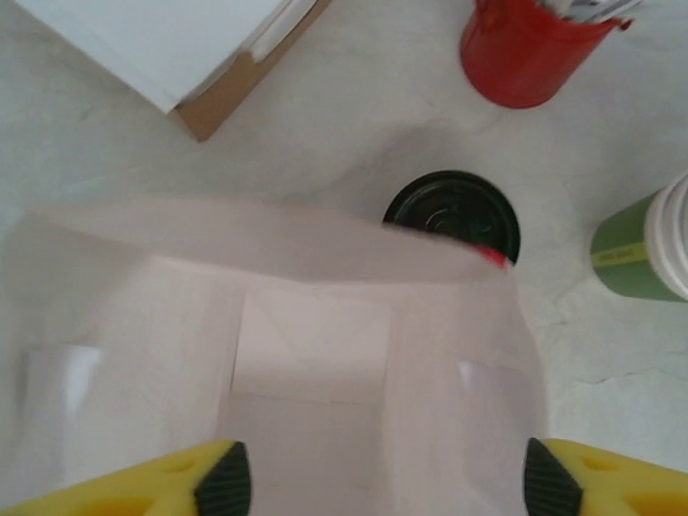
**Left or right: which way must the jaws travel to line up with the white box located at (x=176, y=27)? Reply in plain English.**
In this image, the white box sits on the gripper's left.

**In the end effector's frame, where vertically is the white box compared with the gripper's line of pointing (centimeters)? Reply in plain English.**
In the gripper's frame, the white box sits relative to its pointing line, up or down, at 8.0 cm up.

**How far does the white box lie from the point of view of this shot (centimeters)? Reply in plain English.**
The distance from the camera to the white box comes out to 31.1 cm.

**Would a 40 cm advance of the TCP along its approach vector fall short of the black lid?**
nope

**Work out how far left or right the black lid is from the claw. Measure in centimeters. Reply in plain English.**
Measured sideways from the fingers, the position of the black lid is 4.8 cm right.

